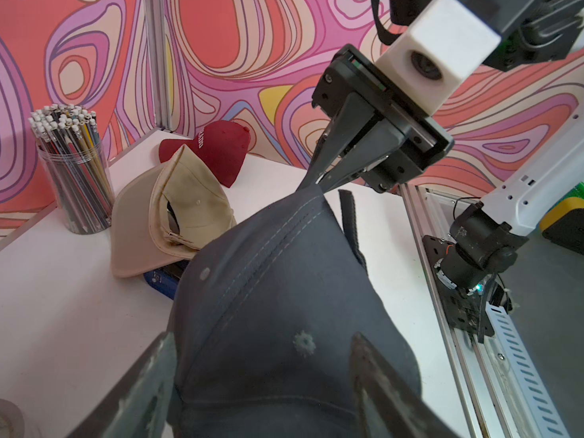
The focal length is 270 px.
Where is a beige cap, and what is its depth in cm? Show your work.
Position in the image: (182, 183)
Edge pixels: (111, 253), (217, 181)
Size in pixels = √((217 - 111)² + (253 - 181)²) = 128 px
Actual size ≈ 22.0 cm
Depth = focal length · actual size / size in pixels = 270 · 22.0 / 128 = 46.4 cm
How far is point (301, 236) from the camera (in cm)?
12.9
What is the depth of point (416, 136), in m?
0.186
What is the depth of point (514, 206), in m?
0.386
